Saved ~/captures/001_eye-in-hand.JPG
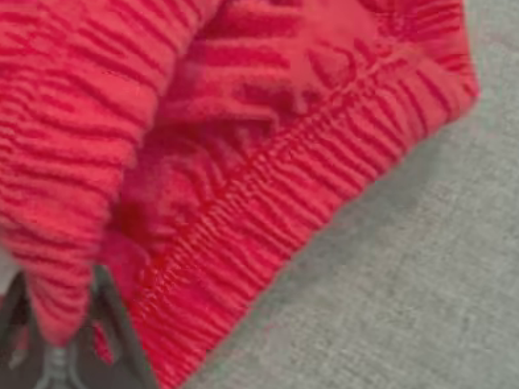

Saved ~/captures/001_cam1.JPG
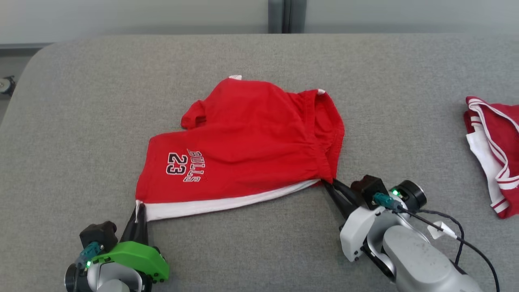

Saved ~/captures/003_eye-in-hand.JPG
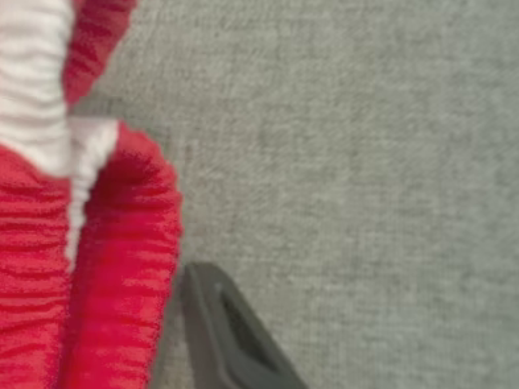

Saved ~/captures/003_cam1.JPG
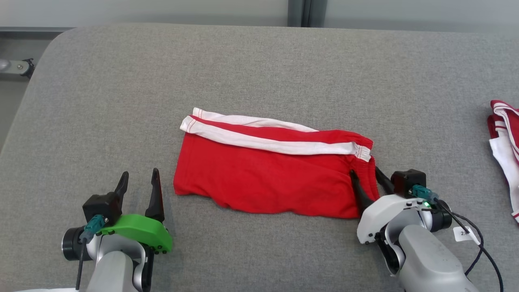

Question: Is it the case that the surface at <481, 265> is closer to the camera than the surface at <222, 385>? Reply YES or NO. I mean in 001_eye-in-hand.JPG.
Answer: NO

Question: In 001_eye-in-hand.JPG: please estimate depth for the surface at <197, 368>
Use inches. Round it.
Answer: 5

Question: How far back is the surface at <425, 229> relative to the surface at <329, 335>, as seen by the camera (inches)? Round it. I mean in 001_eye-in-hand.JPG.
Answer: 1

